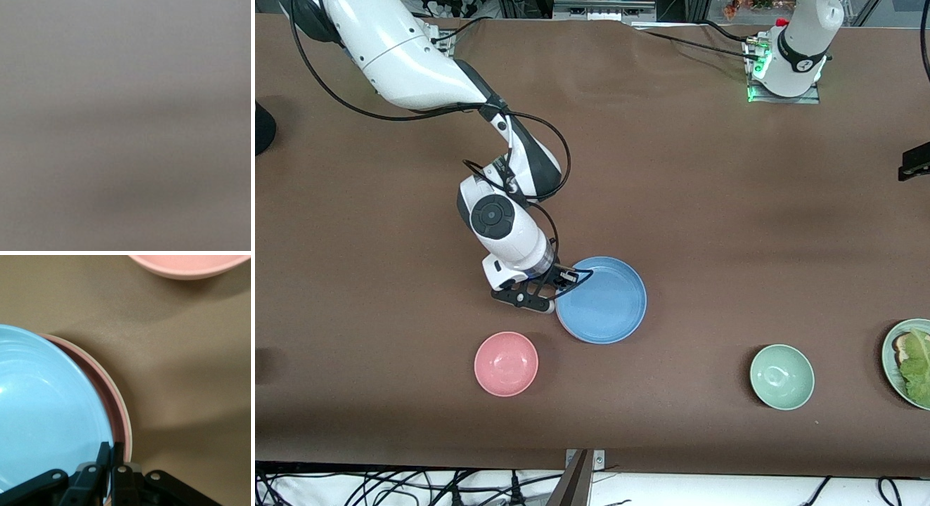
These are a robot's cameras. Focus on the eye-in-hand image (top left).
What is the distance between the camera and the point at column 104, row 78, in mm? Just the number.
565
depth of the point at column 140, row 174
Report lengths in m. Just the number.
0.591
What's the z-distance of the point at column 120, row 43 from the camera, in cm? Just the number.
55.3
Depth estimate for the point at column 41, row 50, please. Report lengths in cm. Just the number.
56.4
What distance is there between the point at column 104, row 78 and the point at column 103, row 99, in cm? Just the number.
2.5
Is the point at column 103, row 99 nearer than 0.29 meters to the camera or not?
no
